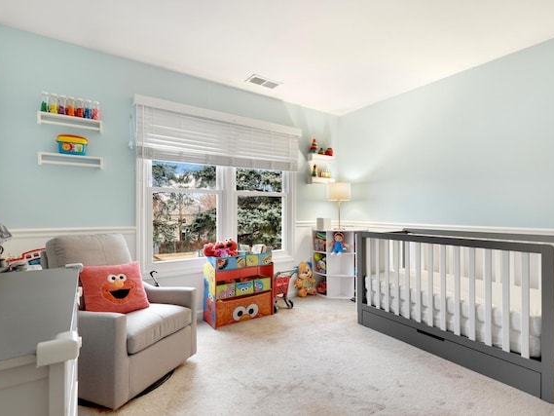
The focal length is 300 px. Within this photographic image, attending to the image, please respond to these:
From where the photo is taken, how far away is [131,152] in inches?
105

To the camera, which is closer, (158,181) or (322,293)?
(158,181)

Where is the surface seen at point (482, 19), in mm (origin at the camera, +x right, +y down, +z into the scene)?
(1444, -1320, 2050)

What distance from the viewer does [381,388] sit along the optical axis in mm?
1751

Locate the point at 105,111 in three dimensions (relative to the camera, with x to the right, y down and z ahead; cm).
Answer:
(-144, -81, 254)

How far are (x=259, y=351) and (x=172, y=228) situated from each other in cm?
143

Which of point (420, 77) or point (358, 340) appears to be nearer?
point (358, 340)

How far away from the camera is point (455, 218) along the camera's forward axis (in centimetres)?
286

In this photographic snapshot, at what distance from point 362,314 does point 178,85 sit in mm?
2779

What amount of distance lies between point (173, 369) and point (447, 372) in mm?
1787

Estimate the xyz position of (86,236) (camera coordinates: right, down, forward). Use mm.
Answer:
(-1344, 199, 2131)

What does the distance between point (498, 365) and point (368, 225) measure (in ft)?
6.80

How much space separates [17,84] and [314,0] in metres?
2.21

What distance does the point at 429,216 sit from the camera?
3.08m

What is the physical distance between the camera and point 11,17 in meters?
2.10

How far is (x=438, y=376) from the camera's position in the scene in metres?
1.86

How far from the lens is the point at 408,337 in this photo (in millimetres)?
2316

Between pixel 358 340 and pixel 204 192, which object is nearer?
pixel 358 340

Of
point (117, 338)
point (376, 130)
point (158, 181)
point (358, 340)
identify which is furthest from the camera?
point (376, 130)

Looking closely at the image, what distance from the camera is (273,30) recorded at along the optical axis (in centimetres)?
221

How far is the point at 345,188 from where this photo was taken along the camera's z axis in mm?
3708

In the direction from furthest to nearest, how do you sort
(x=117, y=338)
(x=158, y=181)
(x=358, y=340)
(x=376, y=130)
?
(x=376, y=130) > (x=158, y=181) > (x=358, y=340) > (x=117, y=338)

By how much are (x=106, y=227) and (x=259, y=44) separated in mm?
1970
